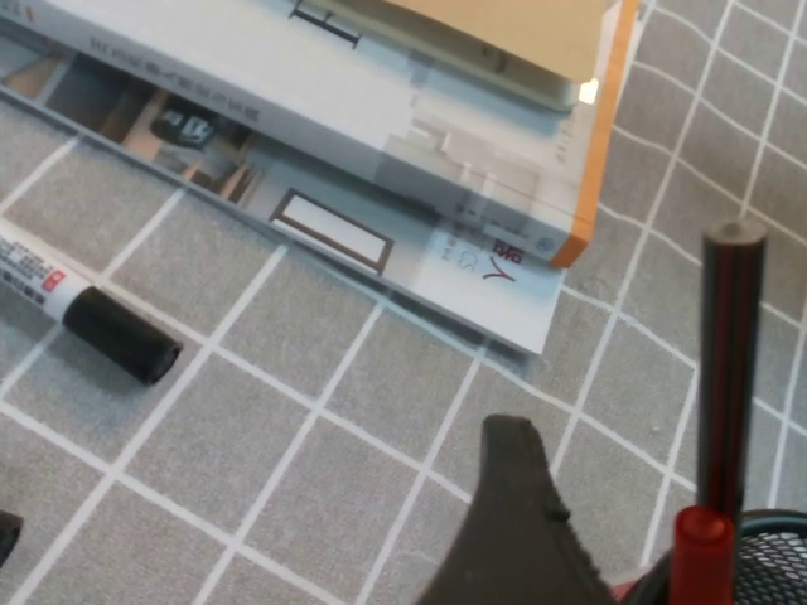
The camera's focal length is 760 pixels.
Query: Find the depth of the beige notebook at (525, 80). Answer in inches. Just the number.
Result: 11.6
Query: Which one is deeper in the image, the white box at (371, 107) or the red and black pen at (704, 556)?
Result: white box
